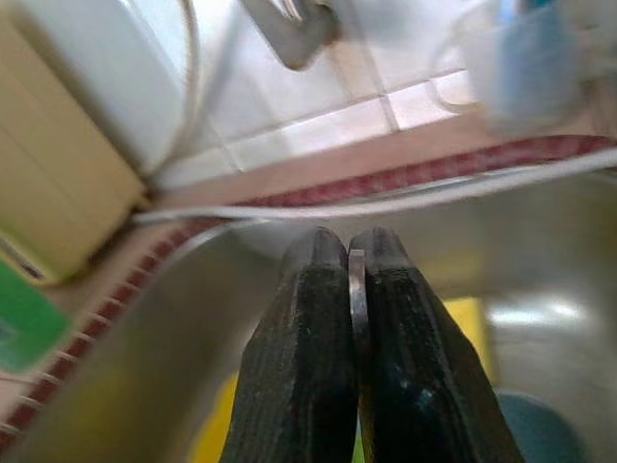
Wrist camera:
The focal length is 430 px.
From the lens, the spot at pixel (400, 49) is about thirteen inches away.
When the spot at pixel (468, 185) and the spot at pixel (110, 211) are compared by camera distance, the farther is the spot at pixel (110, 211).
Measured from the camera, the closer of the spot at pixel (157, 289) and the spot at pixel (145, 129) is the spot at pixel (157, 289).
